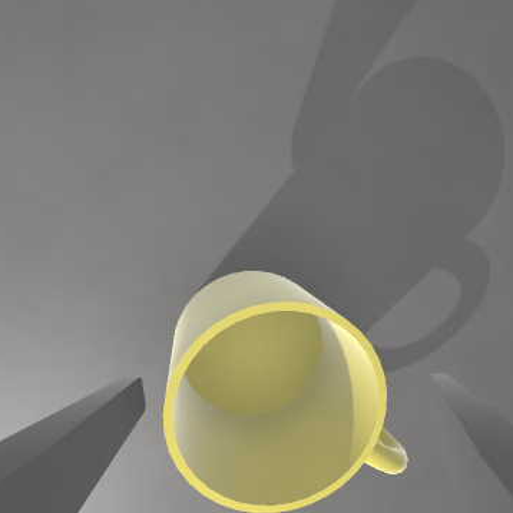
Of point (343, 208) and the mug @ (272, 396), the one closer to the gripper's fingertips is the mug @ (272, 396).
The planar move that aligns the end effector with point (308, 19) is 0.003 m to the right and 0.132 m up.
